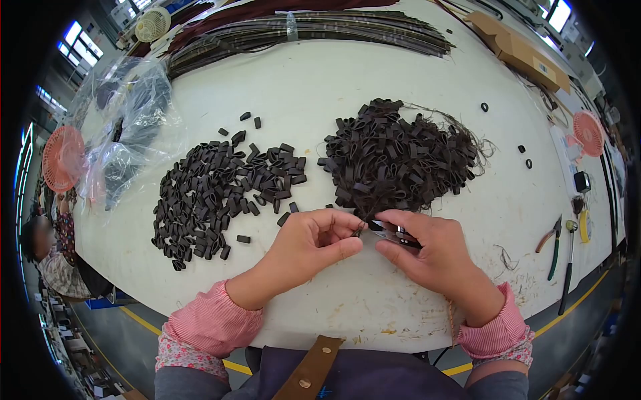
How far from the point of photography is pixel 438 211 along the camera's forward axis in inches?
10.89

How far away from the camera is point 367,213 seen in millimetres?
240

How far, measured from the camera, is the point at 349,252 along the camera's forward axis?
0.21 meters

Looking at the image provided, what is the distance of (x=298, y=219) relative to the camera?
0.21m

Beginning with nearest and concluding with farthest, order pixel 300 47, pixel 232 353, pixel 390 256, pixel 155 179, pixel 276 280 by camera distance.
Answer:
pixel 276 280
pixel 390 256
pixel 232 353
pixel 155 179
pixel 300 47

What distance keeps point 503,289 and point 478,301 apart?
0.10 meters

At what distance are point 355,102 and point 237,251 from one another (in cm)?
31.6

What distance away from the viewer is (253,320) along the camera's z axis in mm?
213

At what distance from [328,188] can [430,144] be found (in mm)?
163

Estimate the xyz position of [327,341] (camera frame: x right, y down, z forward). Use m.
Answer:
(-0.003, 0.166, 0.214)

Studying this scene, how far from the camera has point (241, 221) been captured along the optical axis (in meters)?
0.29

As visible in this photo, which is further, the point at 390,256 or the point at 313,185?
the point at 313,185

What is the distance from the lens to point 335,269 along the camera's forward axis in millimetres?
268

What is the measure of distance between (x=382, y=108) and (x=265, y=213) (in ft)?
0.82

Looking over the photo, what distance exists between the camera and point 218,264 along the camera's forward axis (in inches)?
10.88

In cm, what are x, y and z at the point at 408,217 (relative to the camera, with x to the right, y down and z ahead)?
(8.4, 1.0, 21.0)

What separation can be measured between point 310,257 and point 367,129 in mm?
201

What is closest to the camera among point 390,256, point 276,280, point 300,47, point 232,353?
point 276,280

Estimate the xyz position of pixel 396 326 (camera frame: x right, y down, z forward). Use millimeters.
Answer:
(94, 168, 243)

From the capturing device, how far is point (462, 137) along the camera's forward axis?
0.905ft

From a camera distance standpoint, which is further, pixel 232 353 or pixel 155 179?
pixel 155 179

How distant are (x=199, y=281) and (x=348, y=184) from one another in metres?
0.28

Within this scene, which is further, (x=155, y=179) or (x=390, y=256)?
(x=155, y=179)
